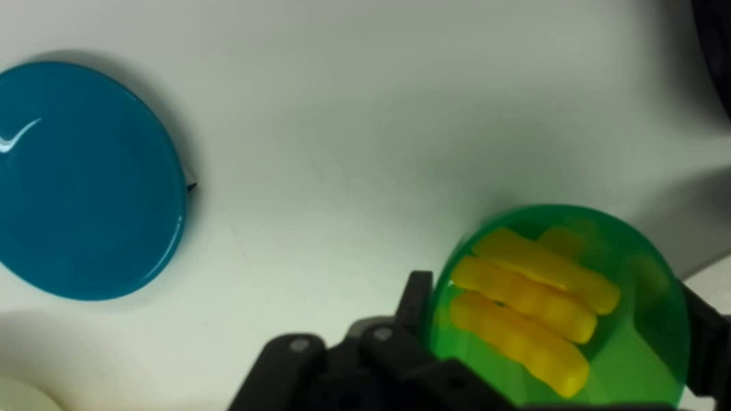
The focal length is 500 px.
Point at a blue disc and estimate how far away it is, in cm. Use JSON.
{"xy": [89, 180], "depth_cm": 20.8}
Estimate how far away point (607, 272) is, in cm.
15.8
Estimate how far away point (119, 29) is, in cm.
20.0
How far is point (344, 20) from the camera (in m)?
0.195
